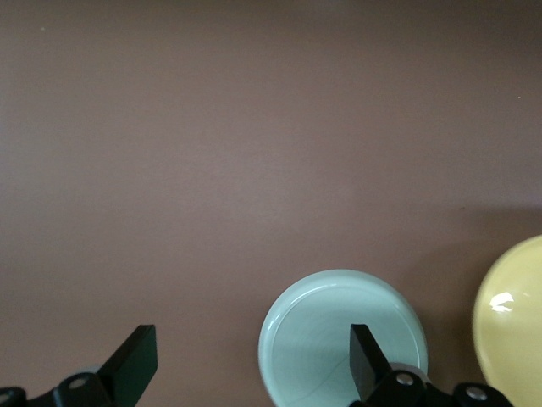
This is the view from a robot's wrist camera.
Would lining up on the yellow plate seen at (512, 326) mean heading right?
=> Yes.
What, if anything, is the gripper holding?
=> The gripper is open and isn't holding anything between its fingers.
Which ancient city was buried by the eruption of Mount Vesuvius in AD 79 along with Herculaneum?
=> Pompeii
How far to the side of the end effector does the point seen at (326, 331) lie?
=> 6.4 centimeters right or so.
how far ahead along the gripper direction is the yellow plate seen at (512, 326)
=> About 13.8 centimeters along the axis.
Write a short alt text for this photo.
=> An open black gripper over a plain brownish surface with a pale blue dish and a yellow dish.
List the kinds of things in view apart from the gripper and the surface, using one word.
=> Dishes
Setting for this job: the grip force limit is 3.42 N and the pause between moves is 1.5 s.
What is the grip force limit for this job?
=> 3.42 N
